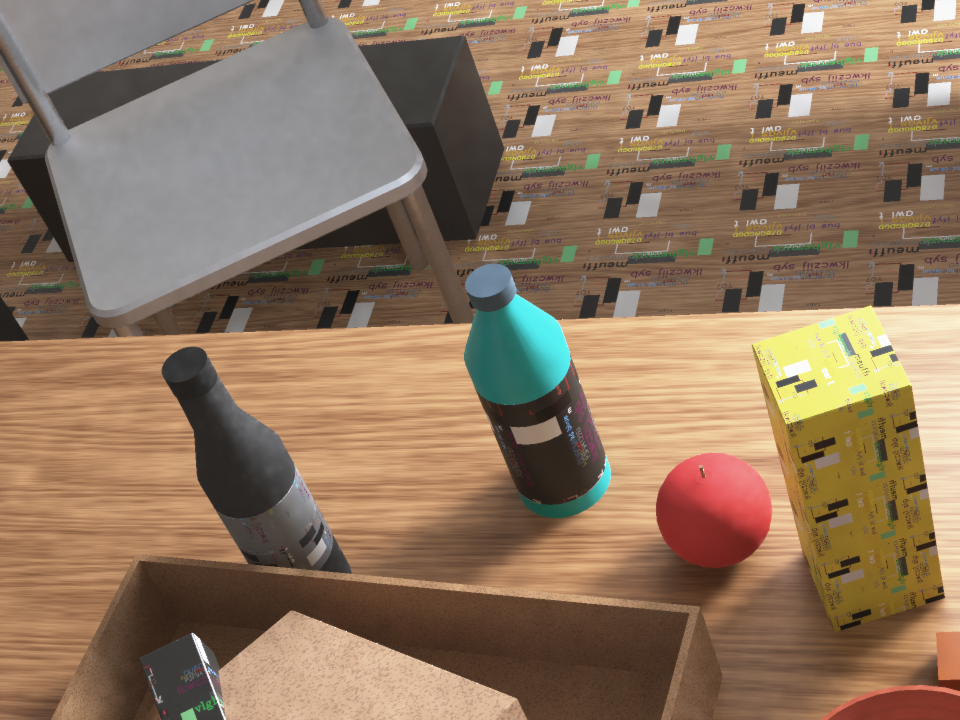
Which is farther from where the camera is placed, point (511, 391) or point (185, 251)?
point (185, 251)

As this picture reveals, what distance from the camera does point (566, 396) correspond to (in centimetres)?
114.5

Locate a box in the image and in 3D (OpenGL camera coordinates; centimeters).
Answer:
[852, 466], at (21.0, -6.0, -98.4)

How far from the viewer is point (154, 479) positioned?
135.4cm

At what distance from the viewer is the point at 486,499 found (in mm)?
1244

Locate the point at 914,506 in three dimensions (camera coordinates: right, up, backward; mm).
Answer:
(253, -85, -1017)

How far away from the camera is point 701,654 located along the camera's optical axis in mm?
1044

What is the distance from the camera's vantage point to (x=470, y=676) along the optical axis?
113.9 centimetres

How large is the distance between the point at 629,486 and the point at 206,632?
0.31 m

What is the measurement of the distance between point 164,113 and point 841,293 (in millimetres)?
945

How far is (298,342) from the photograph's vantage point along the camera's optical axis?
4.649 ft

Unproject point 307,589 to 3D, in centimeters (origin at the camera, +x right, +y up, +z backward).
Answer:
(-11.4, -15.1, -115.3)

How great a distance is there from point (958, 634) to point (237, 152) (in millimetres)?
1375

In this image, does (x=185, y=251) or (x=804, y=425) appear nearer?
(x=804, y=425)

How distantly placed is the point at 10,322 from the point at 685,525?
1.62 metres

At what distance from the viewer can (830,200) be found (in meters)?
2.52

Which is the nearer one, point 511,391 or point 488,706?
point 488,706

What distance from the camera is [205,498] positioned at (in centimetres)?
132.4
